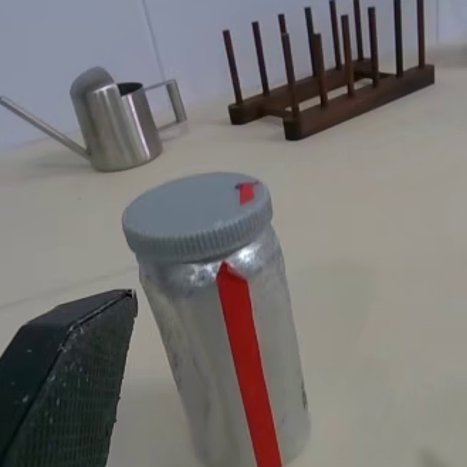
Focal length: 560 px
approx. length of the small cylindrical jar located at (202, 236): 108 mm.
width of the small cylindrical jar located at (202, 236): 43 mm.
